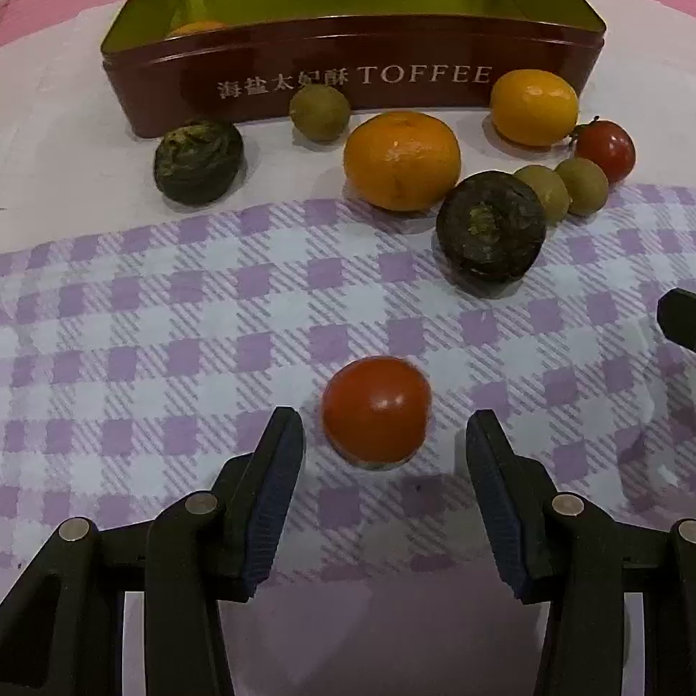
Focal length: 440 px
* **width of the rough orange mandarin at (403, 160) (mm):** 41
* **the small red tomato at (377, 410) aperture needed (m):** 0.030
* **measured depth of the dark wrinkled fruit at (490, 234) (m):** 0.141
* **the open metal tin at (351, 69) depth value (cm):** 16.8
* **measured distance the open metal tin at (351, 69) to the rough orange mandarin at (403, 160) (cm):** 6.2
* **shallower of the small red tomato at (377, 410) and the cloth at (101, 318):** small red tomato
